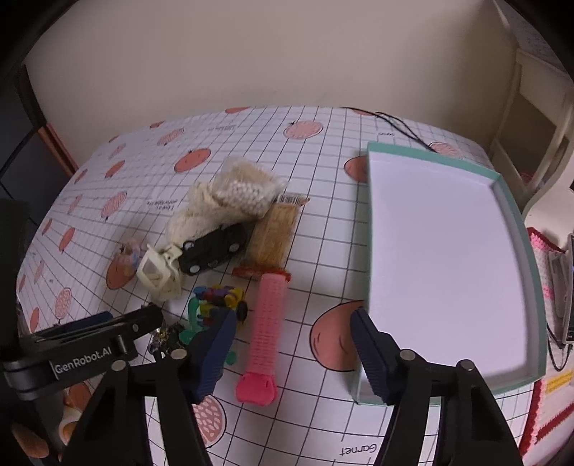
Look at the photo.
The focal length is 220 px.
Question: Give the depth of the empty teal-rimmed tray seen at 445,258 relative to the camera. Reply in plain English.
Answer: The empty teal-rimmed tray seen at 445,258 sits 7.4 inches from the camera.

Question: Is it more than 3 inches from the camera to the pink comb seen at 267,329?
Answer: Yep.

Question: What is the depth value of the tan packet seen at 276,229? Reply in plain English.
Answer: Along the camera's viewing axis, the tan packet seen at 276,229 is 8.0 inches out.

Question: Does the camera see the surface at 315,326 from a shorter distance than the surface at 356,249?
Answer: Yep.

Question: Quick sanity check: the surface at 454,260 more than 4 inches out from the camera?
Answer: Yep.

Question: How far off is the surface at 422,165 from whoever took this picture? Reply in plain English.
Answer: The range from the camera to the surface at 422,165 is 9.9 inches.

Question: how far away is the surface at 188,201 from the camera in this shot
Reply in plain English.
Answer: The z-distance from the camera to the surface at 188,201 is 10.9 inches.

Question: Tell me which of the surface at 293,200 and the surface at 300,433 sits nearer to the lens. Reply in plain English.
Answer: Of the surface at 300,433 and the surface at 293,200, the one nearer the lens is the surface at 300,433.

